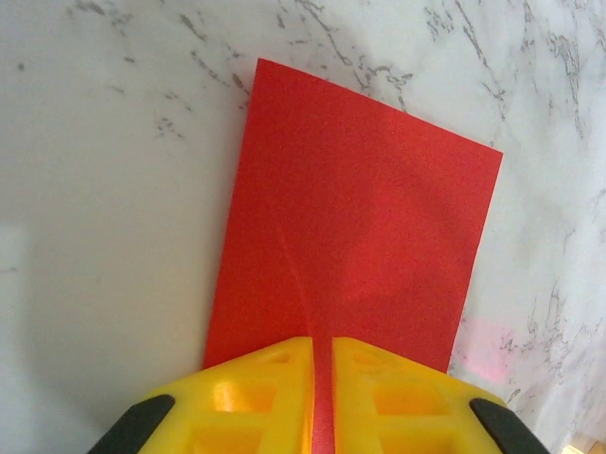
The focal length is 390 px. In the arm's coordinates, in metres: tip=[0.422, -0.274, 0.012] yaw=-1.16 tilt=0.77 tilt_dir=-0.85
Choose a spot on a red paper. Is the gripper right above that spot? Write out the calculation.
Red paper: pixel (360, 203)
Spot straight below the gripper: (315, 352)
Error right in the image ≈ 0.012 m
Error up in the image ≈ 0.036 m
Image right, in the arm's axes = (cos(yaw), sin(yaw)) = (cos(-1.16), sin(-1.16)) = (0.399, -0.917)
Image up, in the arm's axes = (-sin(yaw), cos(yaw)) = (0.917, 0.399)
Move = error right × image right + error up × image up = 0.012 × (0.399, -0.917) + 0.036 × (0.917, 0.399) = (0.038, 0.003) m
Target = tip + move = (0.422, -0.274) + (0.038, 0.003) = (0.460, -0.271) m
Distance to move = √(0.038² + 0.003²) = 0.038 m
Lined up (within 0.02 m)? 0.038 ≥ 0.02, so no
